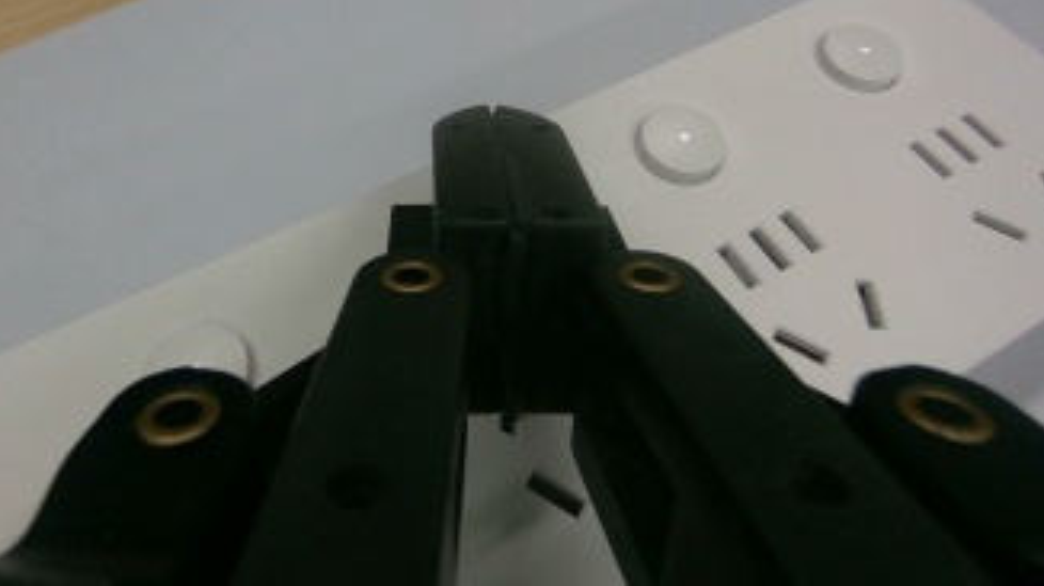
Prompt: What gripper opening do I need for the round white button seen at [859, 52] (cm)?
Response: Somewhere near 1.5 centimetres.

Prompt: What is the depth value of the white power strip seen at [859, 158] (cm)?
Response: Roughly 11.8 centimetres from the viewpoint.

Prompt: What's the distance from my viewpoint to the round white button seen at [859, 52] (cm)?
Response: 12.8 centimetres, roughly.

